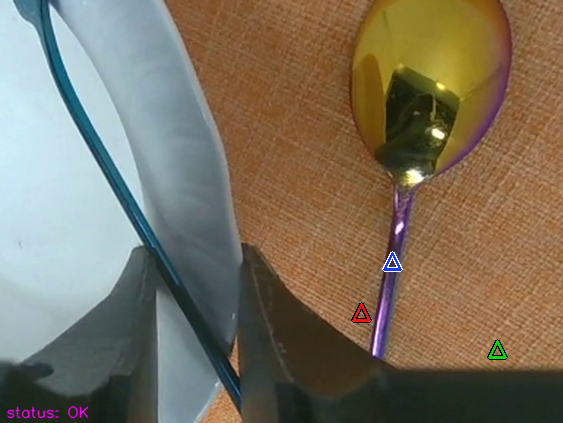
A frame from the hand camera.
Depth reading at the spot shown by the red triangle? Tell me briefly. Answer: That's 0.185 metres.
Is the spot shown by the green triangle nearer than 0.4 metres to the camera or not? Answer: Yes
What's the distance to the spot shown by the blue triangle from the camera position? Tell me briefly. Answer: Close to 0.175 metres.
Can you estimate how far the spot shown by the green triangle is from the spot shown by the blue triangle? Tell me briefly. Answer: I get 0.040 metres.
